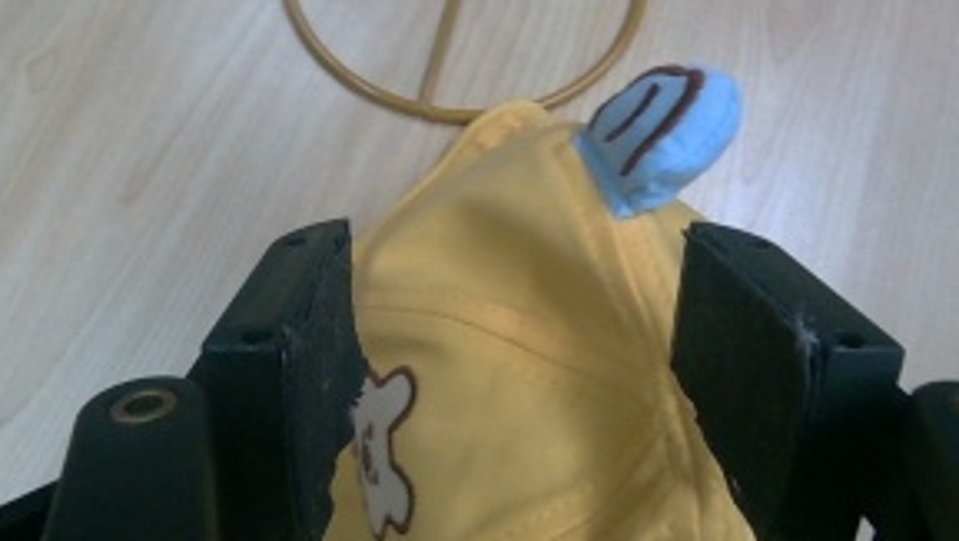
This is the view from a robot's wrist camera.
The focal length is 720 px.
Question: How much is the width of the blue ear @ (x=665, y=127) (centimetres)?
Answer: 3.6 cm

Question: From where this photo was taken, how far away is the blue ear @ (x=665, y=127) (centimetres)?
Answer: 15.3 cm

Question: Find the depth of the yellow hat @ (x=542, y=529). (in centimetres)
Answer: 14.8 cm

